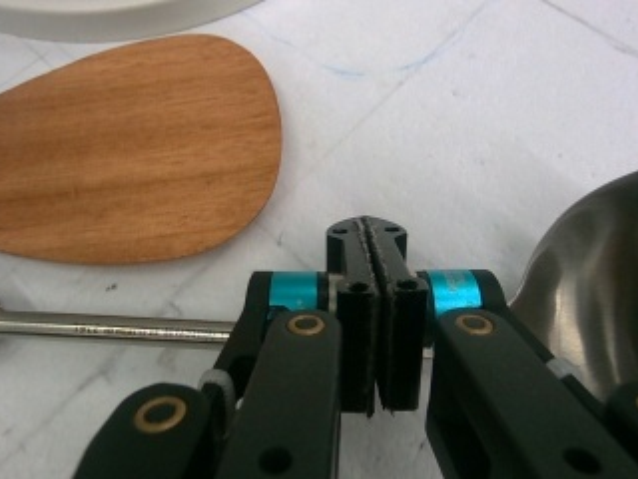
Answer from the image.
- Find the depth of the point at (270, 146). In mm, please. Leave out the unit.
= 120
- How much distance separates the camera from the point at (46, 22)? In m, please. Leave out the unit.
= 0.142
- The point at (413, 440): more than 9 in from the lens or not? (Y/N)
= N
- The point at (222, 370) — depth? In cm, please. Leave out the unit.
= 6.6
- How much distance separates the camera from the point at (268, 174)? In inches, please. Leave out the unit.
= 4.6
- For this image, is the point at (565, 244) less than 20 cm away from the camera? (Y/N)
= Y
